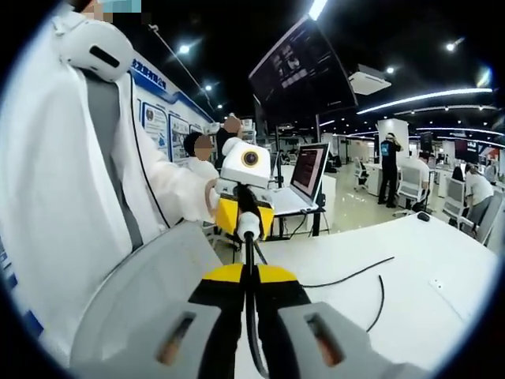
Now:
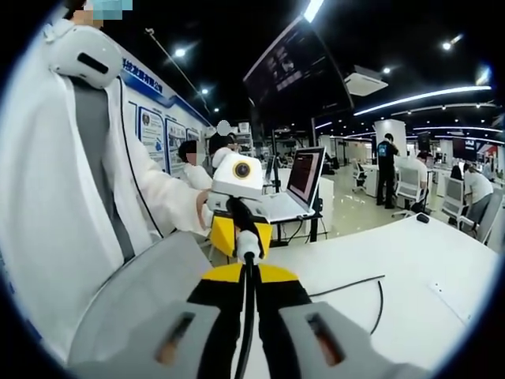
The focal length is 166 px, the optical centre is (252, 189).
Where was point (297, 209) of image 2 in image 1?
[300, 203]
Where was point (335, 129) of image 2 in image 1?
[338, 128]
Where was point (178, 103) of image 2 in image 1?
[182, 99]
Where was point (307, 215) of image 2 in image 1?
[310, 209]
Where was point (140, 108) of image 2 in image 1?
[144, 104]
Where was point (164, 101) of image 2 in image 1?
[167, 97]
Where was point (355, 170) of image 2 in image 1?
[357, 168]
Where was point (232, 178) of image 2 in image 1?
[240, 166]
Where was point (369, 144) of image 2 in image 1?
[372, 143]
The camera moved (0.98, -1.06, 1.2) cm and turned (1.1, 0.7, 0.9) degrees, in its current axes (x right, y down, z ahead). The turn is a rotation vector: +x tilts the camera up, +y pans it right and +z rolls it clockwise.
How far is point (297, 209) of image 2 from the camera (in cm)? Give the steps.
Same point in image 1: (300, 203)
Lens distortion: small
With the camera's turn undone = (300, 203) rotated by (-1.1, -0.7, -0.9) degrees = (298, 205)
Parallax in y = 205 − 209 = -4 px, too small to triangulate
Estimated depth ≈ 62.8 cm
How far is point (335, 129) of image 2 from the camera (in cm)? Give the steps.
Same point in image 1: (338, 128)
Lens distortion: too large to triangulate
Estimated depth ≈ 484.9 cm
